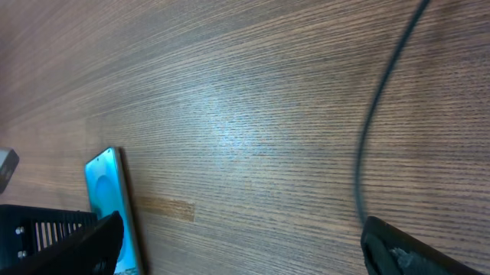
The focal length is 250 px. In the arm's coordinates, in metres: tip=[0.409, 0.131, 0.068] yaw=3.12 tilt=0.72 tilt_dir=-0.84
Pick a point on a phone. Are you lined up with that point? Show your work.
Phone: pixel (104, 172)
Going straight down, the gripper lands at: (305, 197)
Gap right in the picture ≈ -0.220 m
Gap up in the picture ≈ 0.008 m
Picture right, in the arm's axes = (cos(yaw), sin(yaw)) = (cos(3.12), sin(3.12)) = (-1.000, 0.022)
Picture up, in the arm's axes = (-sin(yaw), cos(yaw)) = (-0.022, -1.000)
Move = gap right × picture right + gap up × picture up = -0.220 × (-1.000, 0.022) + 0.008 × (-0.022, -1.000) = (0.220, -0.013) m
Goal = tip + move = (0.409, 0.131) + (0.220, -0.013) = (0.629, 0.118) m
Length of the move = √(0.220² + (-0.013)²) = 0.220 m
Lined up (within 0.02 m)? 0.220 ≥ 0.02, so no
